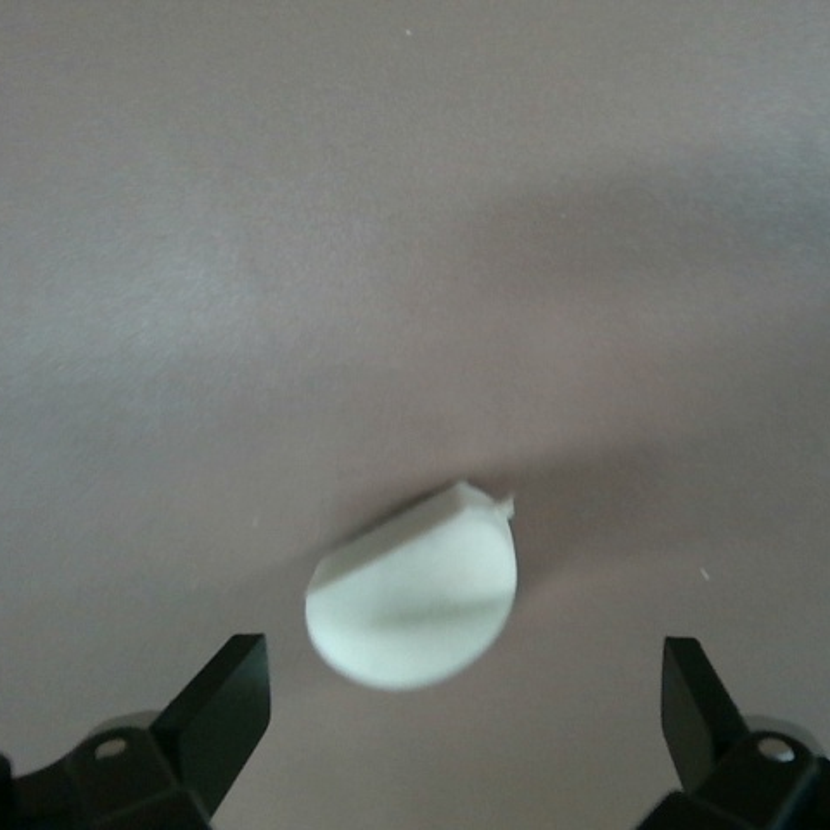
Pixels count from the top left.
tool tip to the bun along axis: 1.4 in
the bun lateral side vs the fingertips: Left
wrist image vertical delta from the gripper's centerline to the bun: Up: 0.3 in
